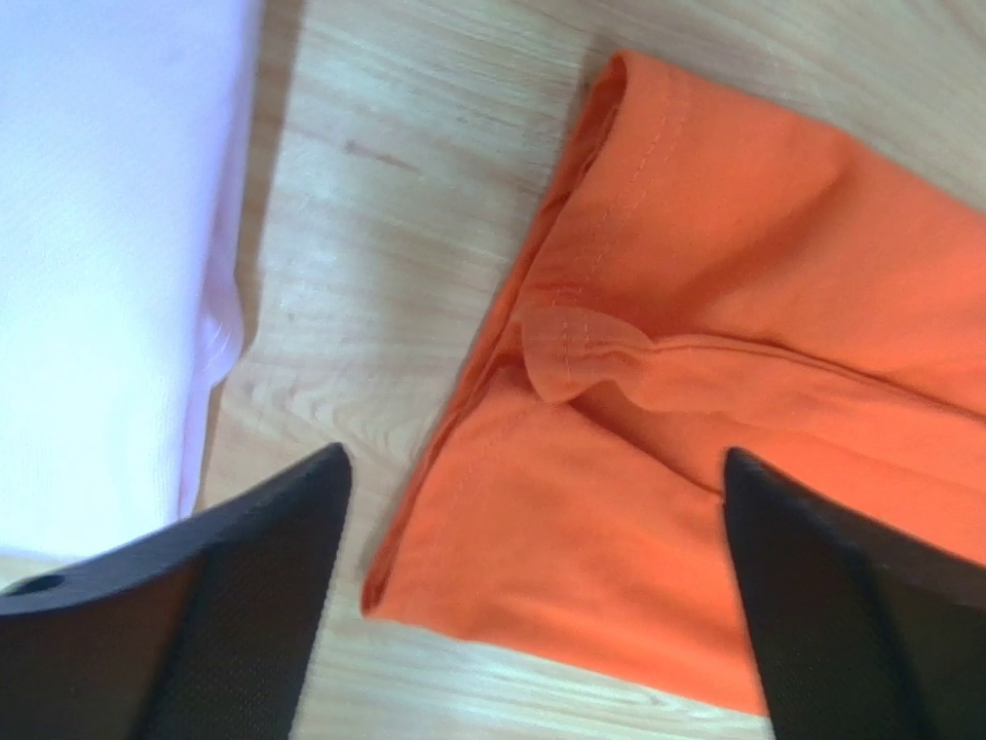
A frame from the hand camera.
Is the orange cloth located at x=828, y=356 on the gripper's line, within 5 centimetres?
no

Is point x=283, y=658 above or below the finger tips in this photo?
below

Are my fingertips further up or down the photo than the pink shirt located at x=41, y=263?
down

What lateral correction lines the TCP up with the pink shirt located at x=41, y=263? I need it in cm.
left: 11.9

